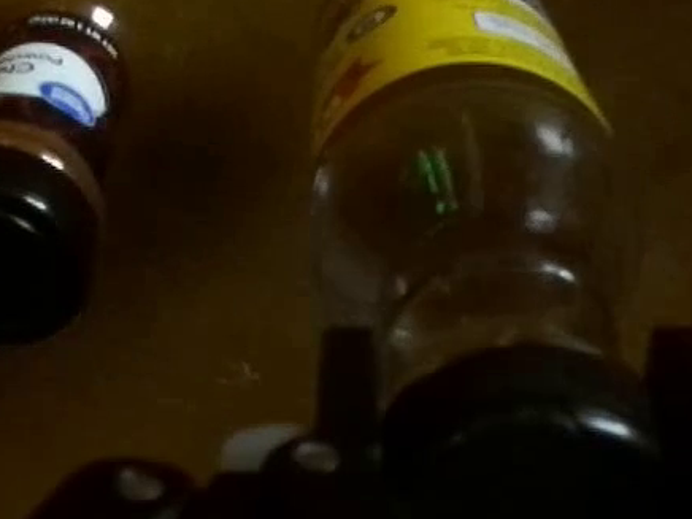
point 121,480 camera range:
11.8 cm
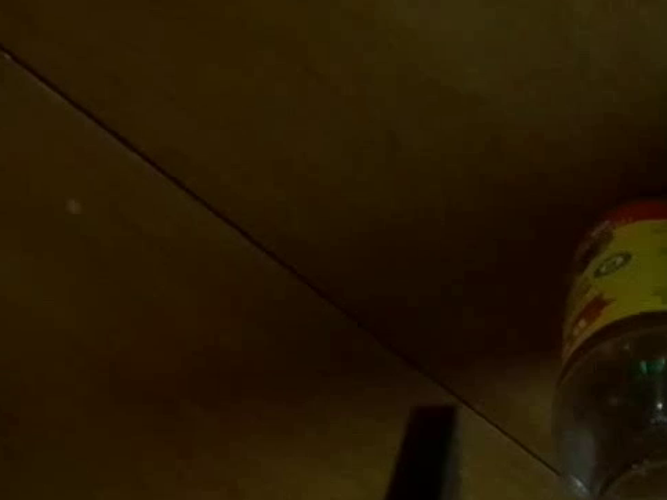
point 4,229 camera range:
43.5 cm
